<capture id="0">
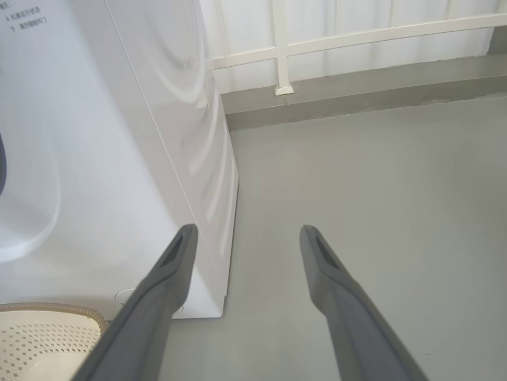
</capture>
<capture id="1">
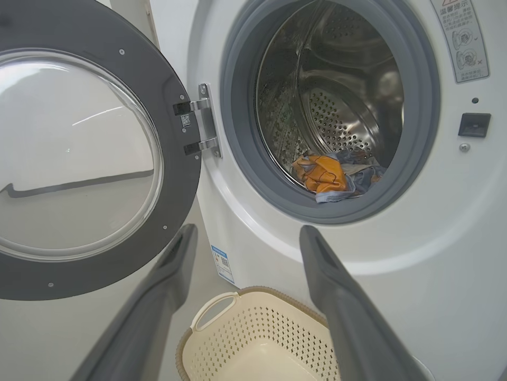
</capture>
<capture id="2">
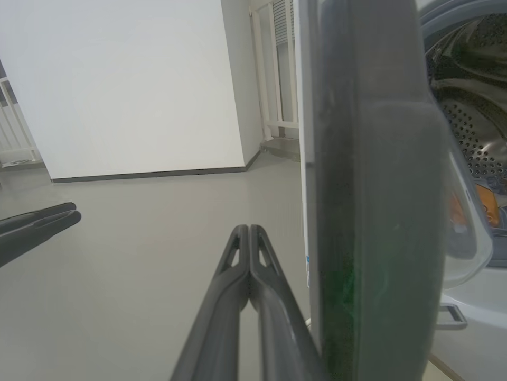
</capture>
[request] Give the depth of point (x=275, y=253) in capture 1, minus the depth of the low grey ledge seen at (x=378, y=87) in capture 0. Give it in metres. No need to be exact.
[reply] -0.50
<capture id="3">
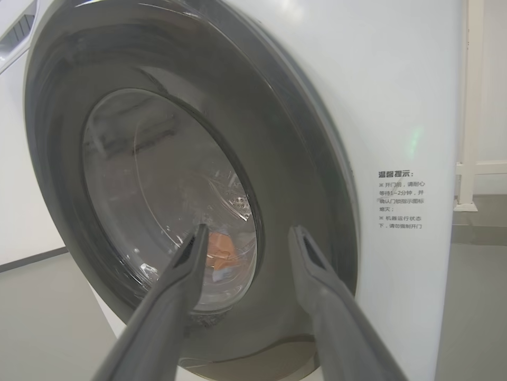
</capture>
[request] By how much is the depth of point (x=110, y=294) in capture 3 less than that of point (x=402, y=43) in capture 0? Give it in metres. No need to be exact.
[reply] 0.69
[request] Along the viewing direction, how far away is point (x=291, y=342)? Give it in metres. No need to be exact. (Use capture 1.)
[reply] 0.51
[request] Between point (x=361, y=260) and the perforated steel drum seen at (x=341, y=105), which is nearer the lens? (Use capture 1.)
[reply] point (x=361, y=260)
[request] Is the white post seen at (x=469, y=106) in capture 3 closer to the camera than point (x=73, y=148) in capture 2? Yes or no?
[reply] yes
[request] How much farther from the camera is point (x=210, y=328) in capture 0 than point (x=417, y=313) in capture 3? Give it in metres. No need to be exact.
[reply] 0.22
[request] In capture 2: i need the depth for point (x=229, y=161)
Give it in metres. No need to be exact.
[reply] 1.74
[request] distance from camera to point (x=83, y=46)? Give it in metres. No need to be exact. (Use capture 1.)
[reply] 0.37
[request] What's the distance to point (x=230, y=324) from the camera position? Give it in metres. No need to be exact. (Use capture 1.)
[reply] 0.51
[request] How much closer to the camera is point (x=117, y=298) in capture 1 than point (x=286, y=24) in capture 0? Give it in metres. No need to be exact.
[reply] 0.25
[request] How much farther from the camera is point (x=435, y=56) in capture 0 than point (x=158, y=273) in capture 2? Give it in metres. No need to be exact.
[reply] 0.19
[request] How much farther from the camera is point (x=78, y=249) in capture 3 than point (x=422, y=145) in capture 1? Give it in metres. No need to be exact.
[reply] 0.12
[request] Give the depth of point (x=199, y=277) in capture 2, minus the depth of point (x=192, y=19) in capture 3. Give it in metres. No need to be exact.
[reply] 0.72
